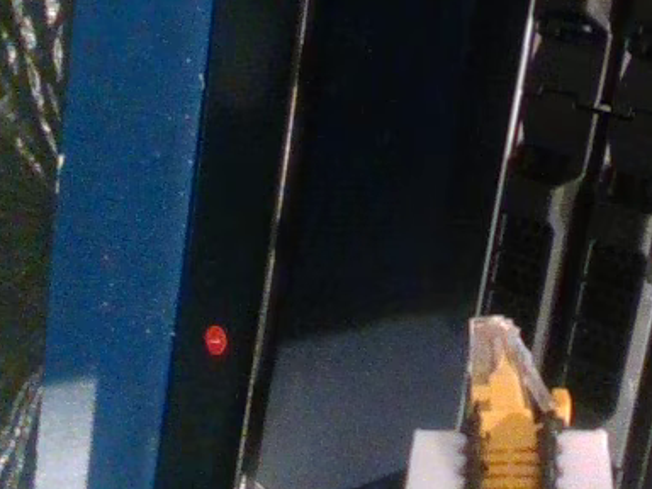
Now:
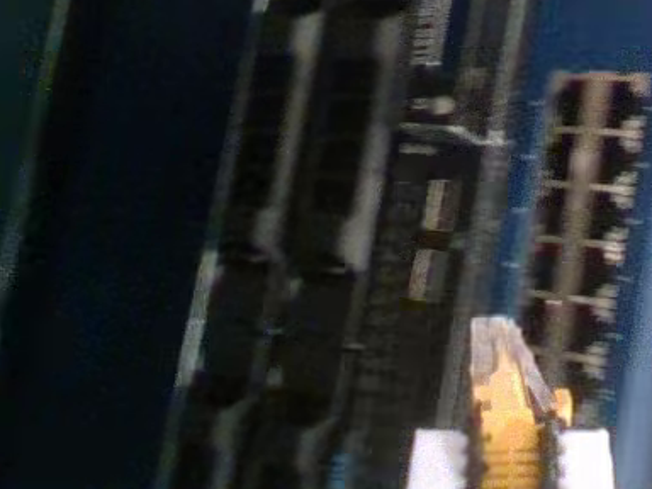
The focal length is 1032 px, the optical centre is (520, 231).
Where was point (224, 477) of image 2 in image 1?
[552, 255]
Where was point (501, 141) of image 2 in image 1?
out of view
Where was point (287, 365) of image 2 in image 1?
[620, 146]
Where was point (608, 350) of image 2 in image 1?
out of view
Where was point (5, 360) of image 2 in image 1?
[299, 116]
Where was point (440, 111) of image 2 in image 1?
out of view
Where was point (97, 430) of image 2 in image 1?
[374, 186]
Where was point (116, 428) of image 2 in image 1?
[389, 185]
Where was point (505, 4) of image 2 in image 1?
out of view
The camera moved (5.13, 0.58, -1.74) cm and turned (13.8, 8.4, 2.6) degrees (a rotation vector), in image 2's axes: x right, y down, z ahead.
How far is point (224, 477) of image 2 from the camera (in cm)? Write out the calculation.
Match in image 1: (552, 255)
Lens distortion: small
Corrected for the turn = (552, 255) rotated by (-13.8, -8.4, -2.6) degrees = (405, 513)
Shift in x = 405 - 224 = 181 px
Pixels from centre = 405 - 520 = -115 px
Depth = (focal length * move right - pixels from centre * move ahead) / shift = (1032 * 5.13 - (-115) * (-1.74)) / 181 = (5294.16 - 200.1) / 181 = 5094.06 / 181 = 28.1 cm
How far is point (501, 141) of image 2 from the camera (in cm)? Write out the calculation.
Match in image 1: out of view, so can't triangulate
Estimated depth: about 27.9 cm
